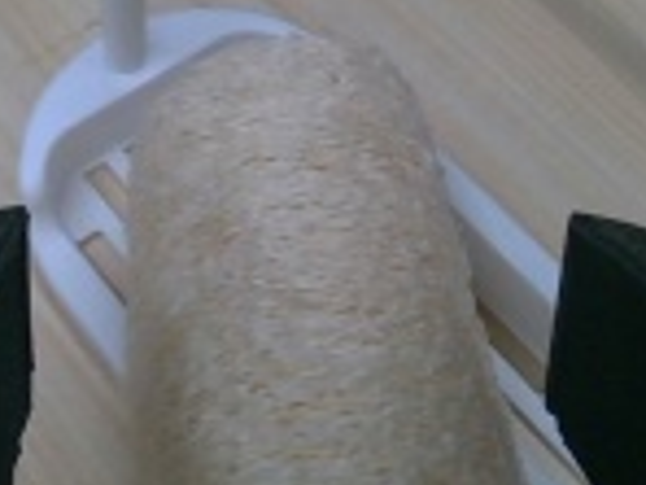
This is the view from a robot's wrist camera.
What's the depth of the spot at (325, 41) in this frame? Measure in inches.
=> 5.4
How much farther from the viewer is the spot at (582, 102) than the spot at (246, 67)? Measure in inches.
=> 2.6
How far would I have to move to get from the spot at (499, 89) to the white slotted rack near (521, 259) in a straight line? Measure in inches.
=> 1.9
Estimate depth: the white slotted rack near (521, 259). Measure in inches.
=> 6.4
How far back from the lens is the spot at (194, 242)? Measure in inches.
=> 4.8
